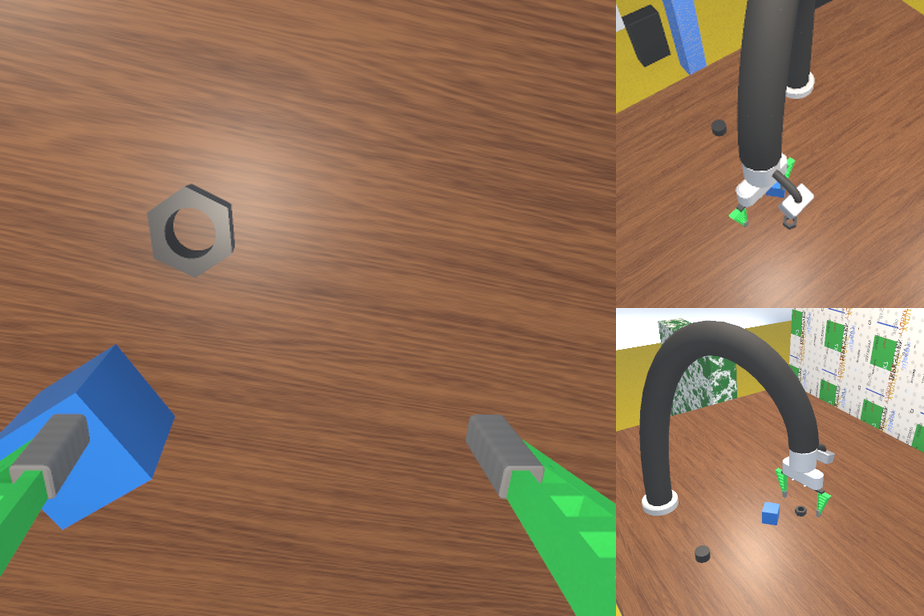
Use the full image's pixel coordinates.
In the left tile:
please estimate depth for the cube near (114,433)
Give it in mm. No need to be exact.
From the viewpoint of this photo, the cube near (114,433) is 140mm away.

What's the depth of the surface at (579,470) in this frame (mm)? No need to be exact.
From the viewpoint of this photo, the surface at (579,470) is 203mm away.

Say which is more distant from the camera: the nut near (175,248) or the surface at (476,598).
Ranking the nut near (175,248) and the surface at (476,598) by depth, the farther comes out as the surface at (476,598).

